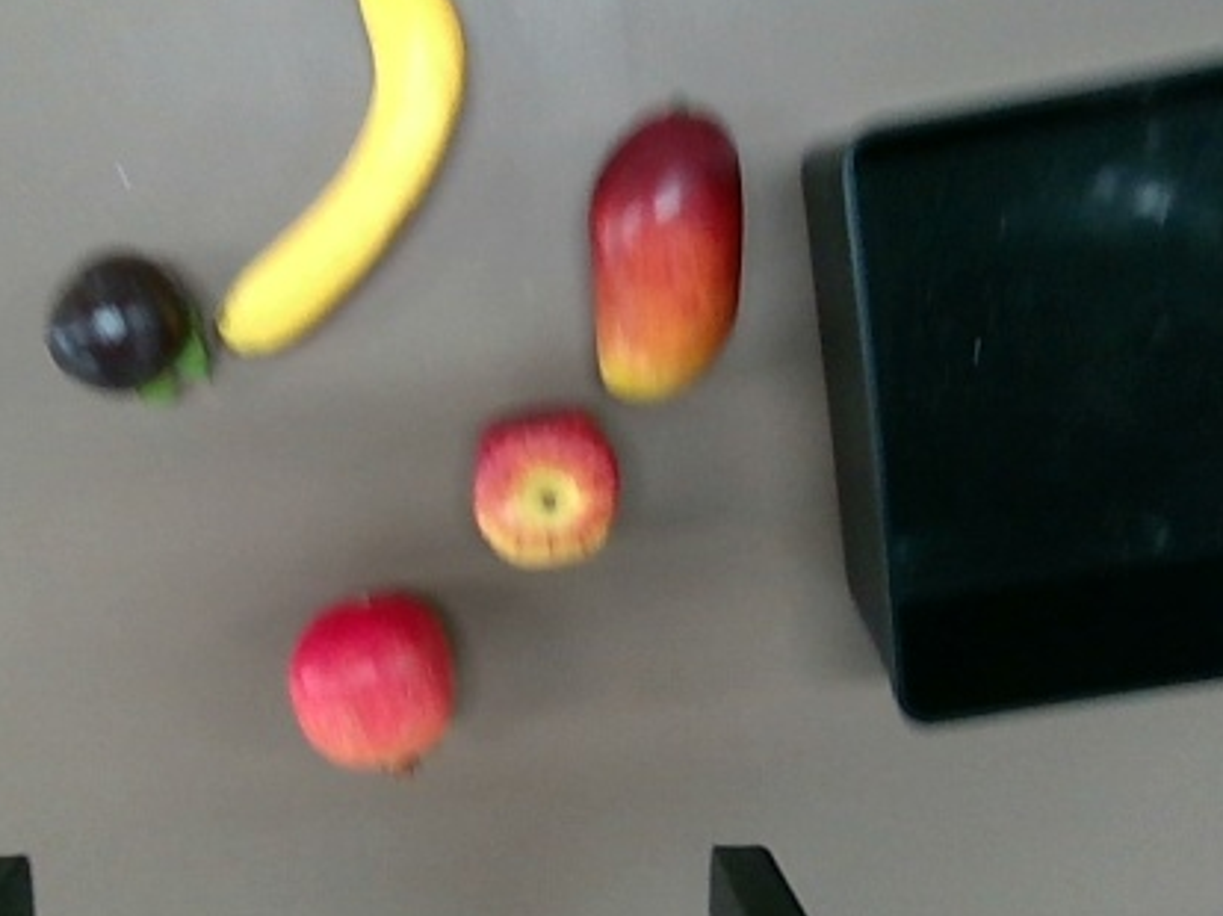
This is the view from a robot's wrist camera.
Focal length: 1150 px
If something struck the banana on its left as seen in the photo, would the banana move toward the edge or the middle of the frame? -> the middle
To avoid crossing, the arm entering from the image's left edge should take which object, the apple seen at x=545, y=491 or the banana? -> the banana
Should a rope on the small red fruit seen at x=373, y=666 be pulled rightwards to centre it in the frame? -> yes
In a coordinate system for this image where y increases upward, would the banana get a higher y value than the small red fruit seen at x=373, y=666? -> yes
